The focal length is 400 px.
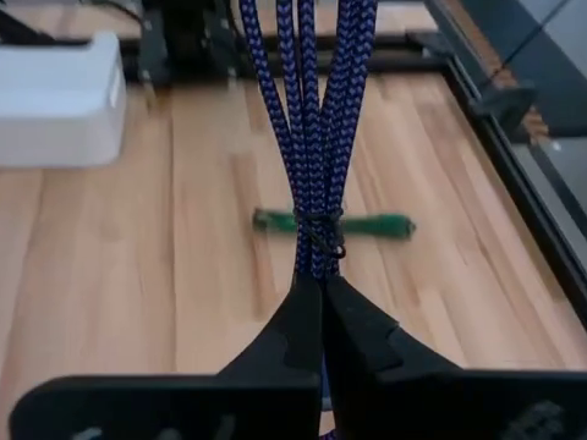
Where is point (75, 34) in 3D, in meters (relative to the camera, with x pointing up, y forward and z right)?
(0.262, 0.551, -0.309)

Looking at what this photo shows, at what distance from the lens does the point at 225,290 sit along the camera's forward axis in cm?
36.8

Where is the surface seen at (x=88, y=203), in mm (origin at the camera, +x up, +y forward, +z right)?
(17, 403, -212)

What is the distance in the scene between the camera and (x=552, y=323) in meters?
0.386

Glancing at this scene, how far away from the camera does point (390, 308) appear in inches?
14.80

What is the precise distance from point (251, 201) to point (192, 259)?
91 millimetres

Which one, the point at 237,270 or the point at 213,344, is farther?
the point at 237,270

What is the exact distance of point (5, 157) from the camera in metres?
0.397

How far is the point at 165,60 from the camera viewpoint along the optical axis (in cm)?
50.1

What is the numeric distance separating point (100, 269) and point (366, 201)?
0.281 meters

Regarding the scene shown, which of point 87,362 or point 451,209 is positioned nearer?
point 87,362

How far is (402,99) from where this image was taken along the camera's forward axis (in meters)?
0.546

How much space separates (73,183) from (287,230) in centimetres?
23.3

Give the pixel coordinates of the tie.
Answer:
(322,235)

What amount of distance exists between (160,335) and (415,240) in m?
0.269

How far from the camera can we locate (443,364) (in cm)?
6.2

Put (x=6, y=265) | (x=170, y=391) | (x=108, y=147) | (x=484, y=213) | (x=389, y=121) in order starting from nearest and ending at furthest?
1. (x=170, y=391)
2. (x=6, y=265)
3. (x=108, y=147)
4. (x=484, y=213)
5. (x=389, y=121)

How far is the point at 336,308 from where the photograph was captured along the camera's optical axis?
0.273 ft
